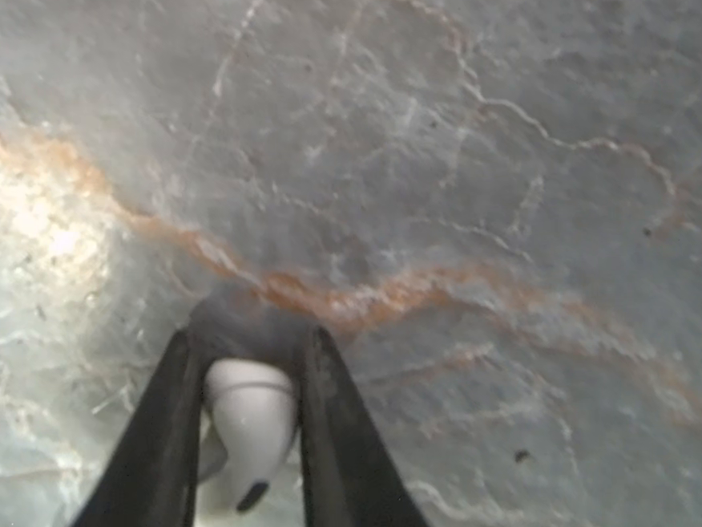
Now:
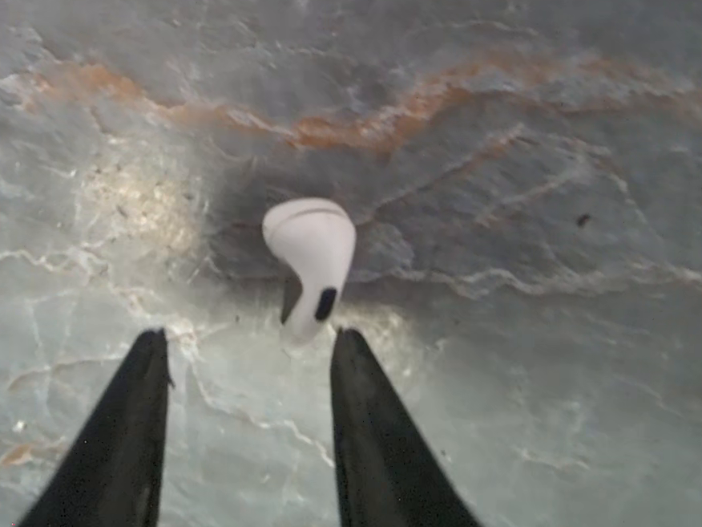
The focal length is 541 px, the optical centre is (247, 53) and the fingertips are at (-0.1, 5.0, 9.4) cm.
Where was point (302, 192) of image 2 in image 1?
[252, 351]
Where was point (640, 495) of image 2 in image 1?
out of view
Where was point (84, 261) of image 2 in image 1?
out of view
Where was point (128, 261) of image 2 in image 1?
[29, 370]
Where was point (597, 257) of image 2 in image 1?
[524, 496]
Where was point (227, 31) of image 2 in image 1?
[224, 155]
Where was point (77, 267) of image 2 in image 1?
out of view
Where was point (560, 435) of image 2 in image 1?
out of view
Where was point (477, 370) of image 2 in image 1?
out of view
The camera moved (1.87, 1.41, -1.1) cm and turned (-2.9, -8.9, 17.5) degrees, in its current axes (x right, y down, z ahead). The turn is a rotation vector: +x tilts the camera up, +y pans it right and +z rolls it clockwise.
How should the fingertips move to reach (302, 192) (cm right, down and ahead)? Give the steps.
In image 1: (252, 351)
Lens distortion: small
Corrected for the turn = (252, 351) rotated by (2.9, 8.9, -17.5) degrees = (420, 296)
Disparity in x = 420 - 302 = 118 px
Pixels from centre = 420 - 247 = 173 px
Depth = (focal length × move right - pixels from centre × move ahead) / disparity = (541 × 1.87 - 173 × (-1.1)) / 118 = (1011.67 - (-190.3)) / 118 = 1201.97 / 118 = 10.2 cm
Right of the camera = (x - centre x) × depth / focal length = (302 - 247) × 10.2 / 541 = 1.0 cm
Down from the camera = (y - centre y) × depth / focal length = (192 - 53) × 10.2 / 541 = 2.6 cm
From the fingertips = (right, down, depth) - fingertips = (1.0, 2.6, 10.2) - (-0.1, 5.0, 9.4) = (1.1, -2.4, 0.8) cm
Between the fingers? no
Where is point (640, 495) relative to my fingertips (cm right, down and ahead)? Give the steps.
In image 1: out of view, so can't triangulate
Depth by eye ≈ 11.0 cm
Right of the camera ≈ 8.0 cm
Down from the camera ≈ 8.4 cm
From the fingertips = (right, down, depth) - fingertips = (8.0, 8.4, 11.0) - (-0.1, 5.0, 9.4) = (8.1, 3.4, 1.6) cm
Between the fingers? no
